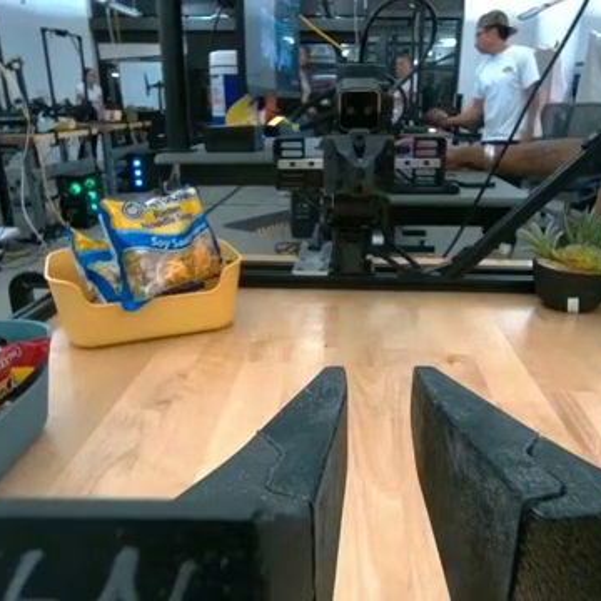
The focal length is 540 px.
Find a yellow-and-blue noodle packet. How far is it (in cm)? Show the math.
Position in the image: (162, 239)
Endpoints: (116, 255), (212, 232)
Apparent size = sqrt((212 - 116)**2 + (255 - 232)**2) = 99 px
Physical size ~ 10.1 cm
Depth = focal length * physical size / apparent size = 540 * 10.1 / 99 = 55.1 cm
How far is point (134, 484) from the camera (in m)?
0.364
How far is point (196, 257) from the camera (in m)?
0.572
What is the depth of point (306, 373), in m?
0.521
